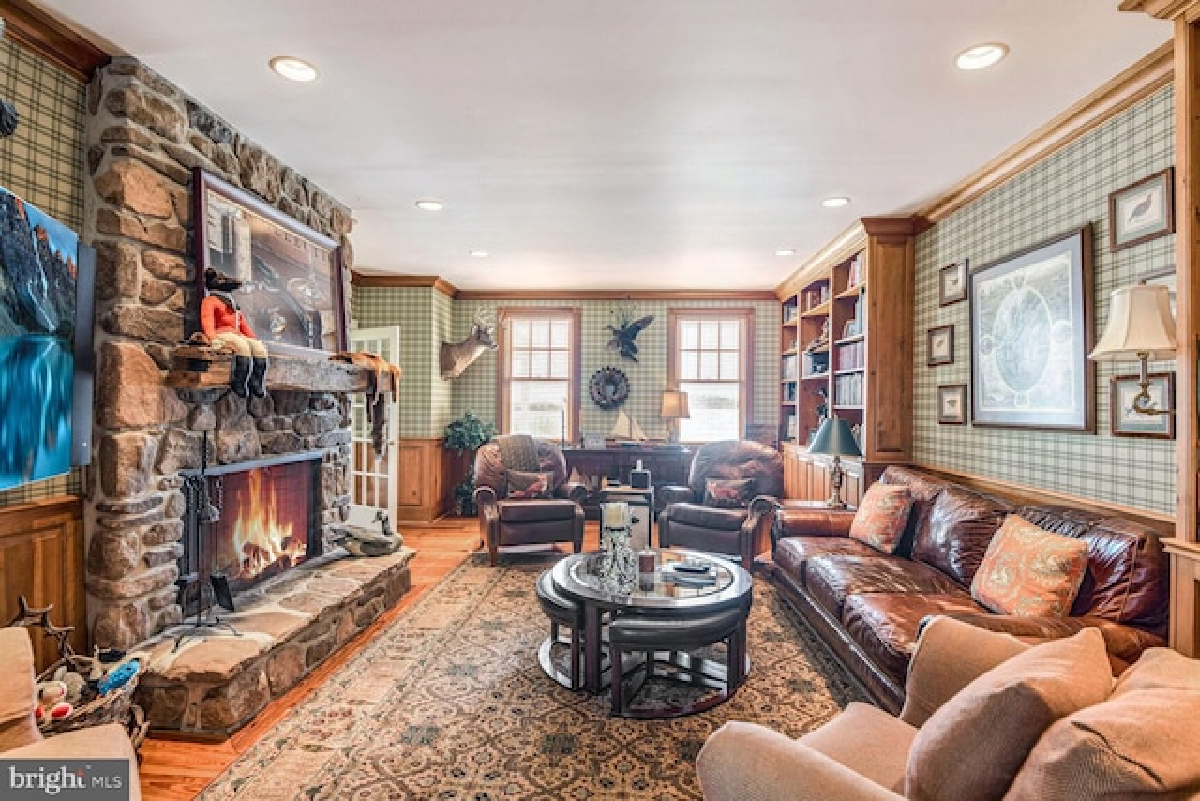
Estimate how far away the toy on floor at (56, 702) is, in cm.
192.5
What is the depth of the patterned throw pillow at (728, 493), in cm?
497.7
